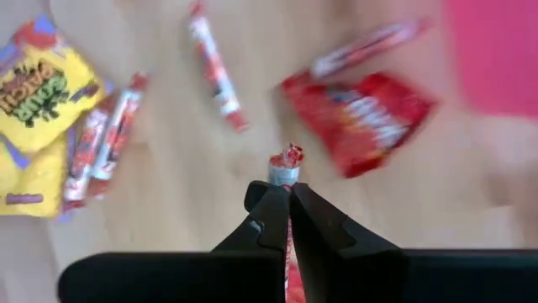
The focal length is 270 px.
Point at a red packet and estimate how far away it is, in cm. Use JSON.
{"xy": [363, 116], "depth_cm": 15.9}
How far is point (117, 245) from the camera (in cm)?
19.3
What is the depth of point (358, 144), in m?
0.166
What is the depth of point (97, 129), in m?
0.178
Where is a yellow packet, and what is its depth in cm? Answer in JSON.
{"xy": [51, 85], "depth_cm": 17.2}
